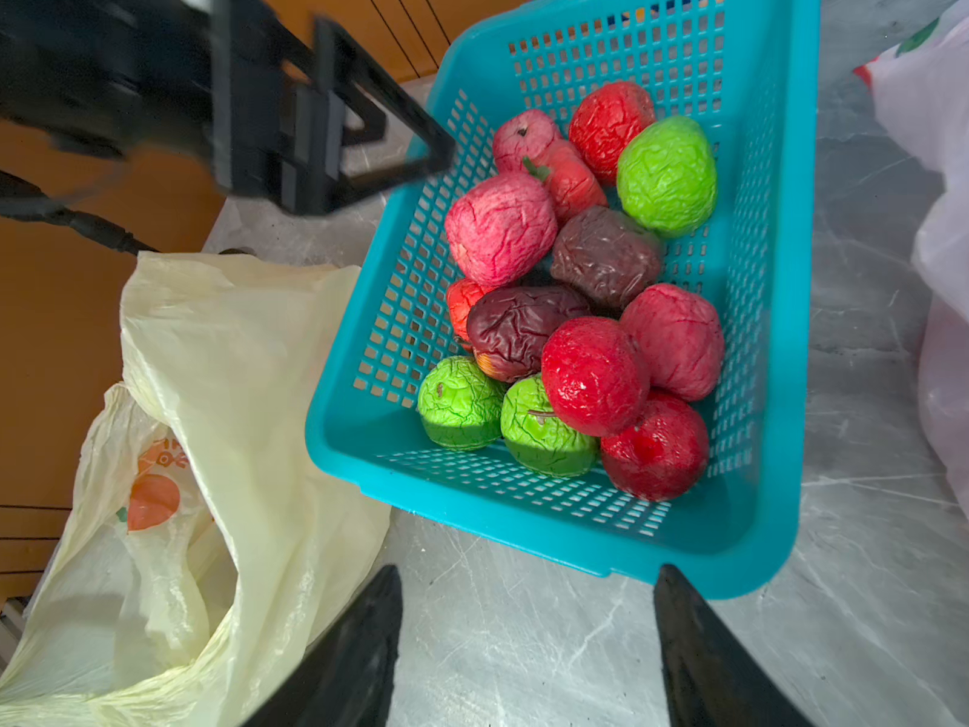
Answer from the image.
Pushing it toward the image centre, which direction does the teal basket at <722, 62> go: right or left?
Left.
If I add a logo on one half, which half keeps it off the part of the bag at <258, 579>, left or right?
Right.
